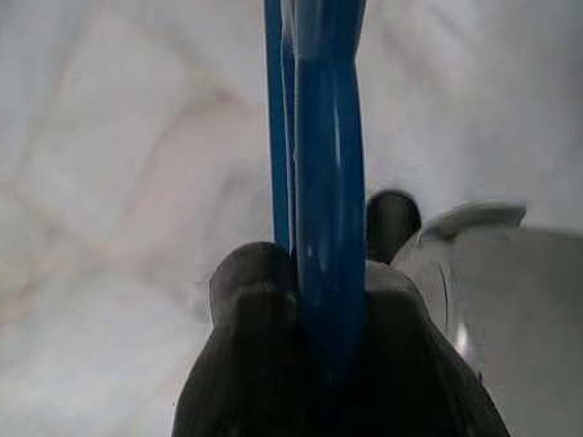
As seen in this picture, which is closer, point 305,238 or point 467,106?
point 305,238

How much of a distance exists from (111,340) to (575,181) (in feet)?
1.957

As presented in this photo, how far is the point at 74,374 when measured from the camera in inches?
26.11

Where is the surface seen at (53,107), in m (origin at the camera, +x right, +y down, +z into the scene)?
(-0.298, -0.138, 0.639)

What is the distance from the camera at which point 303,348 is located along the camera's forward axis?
0.067 m

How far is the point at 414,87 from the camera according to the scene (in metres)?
0.621

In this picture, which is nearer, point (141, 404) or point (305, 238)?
point (305, 238)

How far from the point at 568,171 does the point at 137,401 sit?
598 mm

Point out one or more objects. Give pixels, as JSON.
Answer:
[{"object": "blue plastic hanger", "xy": [323, 142]}]

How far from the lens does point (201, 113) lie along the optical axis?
0.631 metres

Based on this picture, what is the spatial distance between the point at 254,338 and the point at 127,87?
0.624m

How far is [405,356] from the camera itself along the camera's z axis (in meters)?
0.063

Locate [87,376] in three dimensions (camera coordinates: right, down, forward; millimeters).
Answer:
(-265, 206, 663)

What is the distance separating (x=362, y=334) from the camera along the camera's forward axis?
0.219ft

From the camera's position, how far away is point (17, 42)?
63.9 cm

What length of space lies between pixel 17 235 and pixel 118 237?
13.6 centimetres

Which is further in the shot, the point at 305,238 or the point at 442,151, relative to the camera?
the point at 442,151

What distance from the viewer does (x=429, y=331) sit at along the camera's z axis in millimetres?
68
